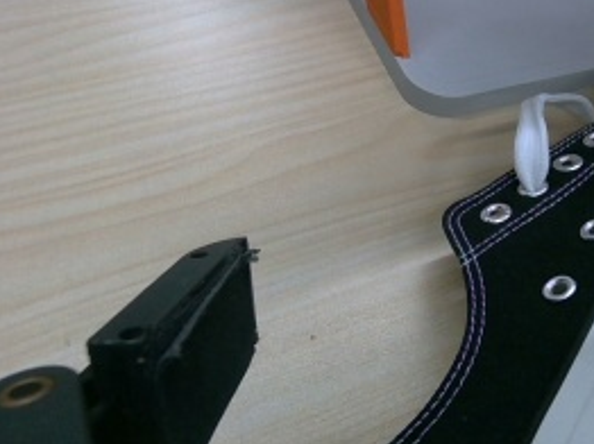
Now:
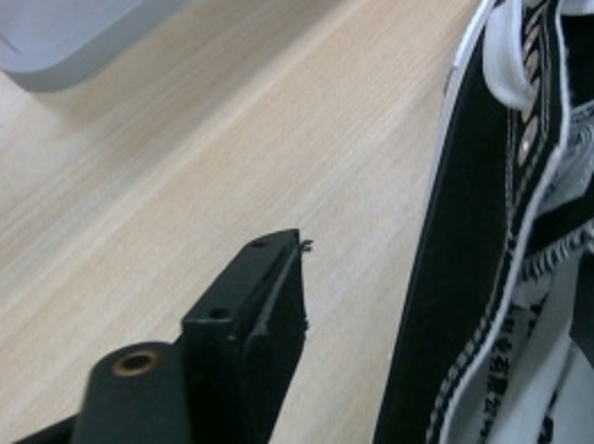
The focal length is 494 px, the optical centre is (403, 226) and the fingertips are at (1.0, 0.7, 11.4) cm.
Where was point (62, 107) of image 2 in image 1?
[434, 131]
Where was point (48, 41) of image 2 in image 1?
[447, 74]
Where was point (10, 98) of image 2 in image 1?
[392, 101]
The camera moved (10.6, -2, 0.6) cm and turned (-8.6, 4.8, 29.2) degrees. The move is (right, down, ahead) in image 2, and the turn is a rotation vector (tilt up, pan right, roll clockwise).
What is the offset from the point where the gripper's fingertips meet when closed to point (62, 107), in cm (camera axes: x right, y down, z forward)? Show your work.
Same point in image 1: (434, 131)
Lens distortion: small
Without the rotation = (434, 131) rotated by (8.6, -4.8, -29.2) degrees = (323, 61)
Disparity in x = 323 - 62 = 261 px
Pixels from centre = 323 - 403 = -80 px
Depth = (focal length · move right - pixels from centre · move ahead) / disparity = (494 · 10.6 - (-80) · 0.6) / 261 = (5236.4 - (-48)) / 261 = 5284.4 / 261 = 20.2 cm
Right of the camera ≈ -14.1 cm
Down from the camera ≈ -5.0 cm
From the fingertips = (right, down, depth) - fingertips = (-14.1, -5.0, 20.2) - (1.0, 0.7, 11.4) = (-15.1, -5.7, 8.8) cm
Between the fingers? no
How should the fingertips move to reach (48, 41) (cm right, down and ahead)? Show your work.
Same point in image 1: (447, 74)
Lens distortion: small
Without the rotation = (447, 74) rotated by (8.6, -4.8, -29.2) degrees = (305, -1)
Disparity in x = 305 - 48 = 257 px
Pixels from centre = 305 - 403 = -98 px
Depth = (focal length · move right - pixels from centre · move ahead) / disparity = (494 · 10.6 - (-98) · 0.6) / 257 = (5236.4 - (-58.8)) / 257 = 5295.2 / 257 = 20.6 cm
Right of the camera ≈ -15.0 cm
Down from the camera ≈ -7.8 cm
From the fingertips = (right, down, depth) - fingertips = (-15.0, -7.8, 20.6) - (1.0, 0.7, 11.4) = (-16.0, -8.5, 9.2) cm
Between the fingers? no
